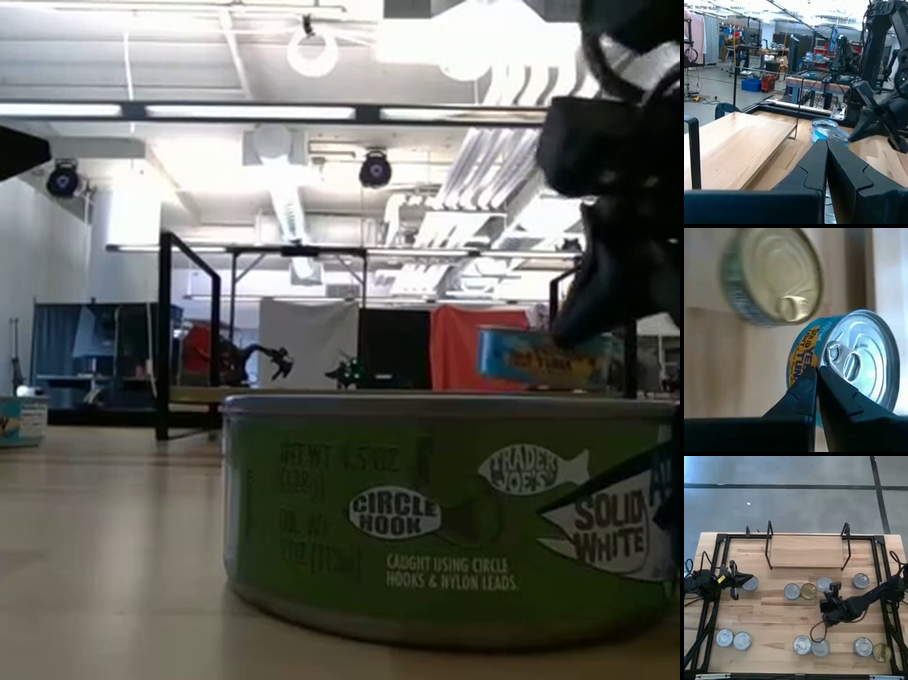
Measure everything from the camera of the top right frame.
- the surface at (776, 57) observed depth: 4024 mm
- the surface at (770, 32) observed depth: 4040 mm
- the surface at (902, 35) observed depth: 476 mm
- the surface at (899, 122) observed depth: 397 mm
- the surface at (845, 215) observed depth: 71 mm
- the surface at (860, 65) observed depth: 691 mm
